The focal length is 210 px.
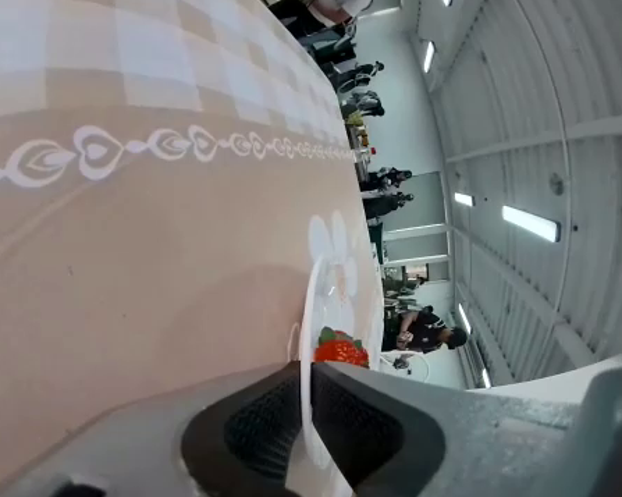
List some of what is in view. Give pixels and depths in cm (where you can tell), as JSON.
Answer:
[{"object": "plate", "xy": [312, 305]}, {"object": "strawberry", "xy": [340, 354], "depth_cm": 13.4}]

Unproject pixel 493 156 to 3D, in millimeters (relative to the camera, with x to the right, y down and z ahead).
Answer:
(2897, -1500, 2616)

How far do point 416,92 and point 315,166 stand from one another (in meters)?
5.808

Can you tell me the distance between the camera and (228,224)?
10.5cm

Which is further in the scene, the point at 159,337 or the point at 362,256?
the point at 362,256

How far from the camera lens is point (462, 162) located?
3.667 metres

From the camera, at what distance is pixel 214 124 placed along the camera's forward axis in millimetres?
101

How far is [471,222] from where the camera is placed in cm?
391.0

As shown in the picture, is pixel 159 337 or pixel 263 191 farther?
pixel 263 191

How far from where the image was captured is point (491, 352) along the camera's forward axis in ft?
9.872

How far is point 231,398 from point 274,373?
2.7cm

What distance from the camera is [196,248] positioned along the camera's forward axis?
85mm

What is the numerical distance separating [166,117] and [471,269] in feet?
18.084

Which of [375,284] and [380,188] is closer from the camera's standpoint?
[375,284]

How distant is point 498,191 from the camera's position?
270.5 centimetres

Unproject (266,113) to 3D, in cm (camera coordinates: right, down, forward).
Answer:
(-3.5, -10.9, 15.2)

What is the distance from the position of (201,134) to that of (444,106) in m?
5.573

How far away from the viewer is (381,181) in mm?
3571
